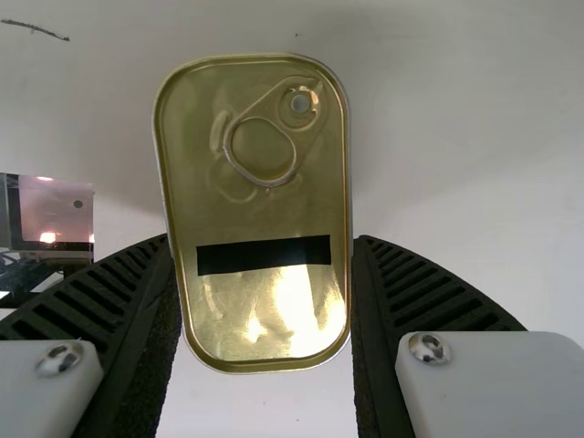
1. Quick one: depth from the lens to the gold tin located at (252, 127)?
4.2 inches
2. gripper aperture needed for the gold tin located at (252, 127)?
2.2 inches
